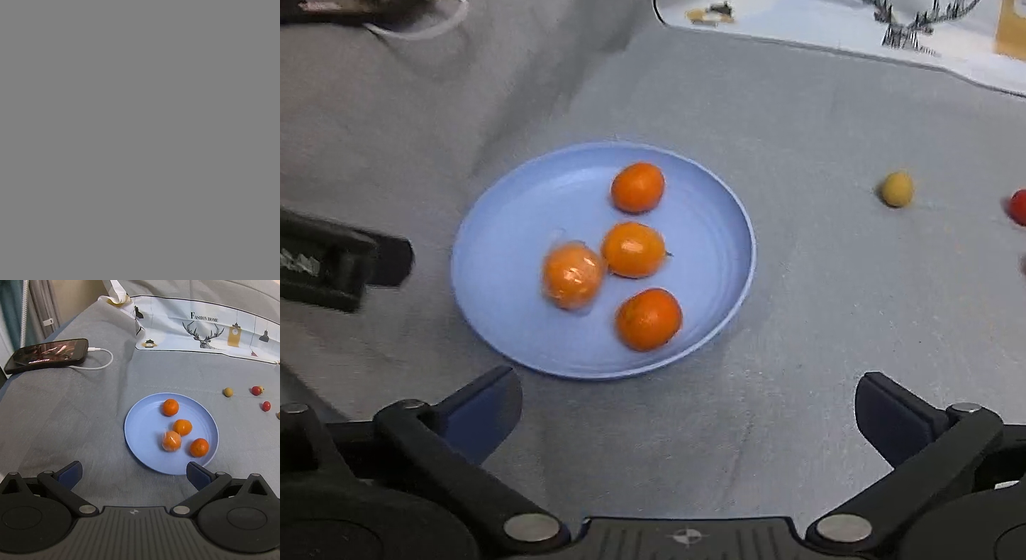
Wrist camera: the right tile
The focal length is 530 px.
**Question:** Looking at the light blue plate near <702, 227>, how wide is it?
A: 0.02 m B: 0.20 m C: 0.10 m D: 0.05 m
**Answer:** B

**Question:** depth of the light blue plate near <702, 227>
A: 0.23 m B: 0.37 m
**Answer:** B

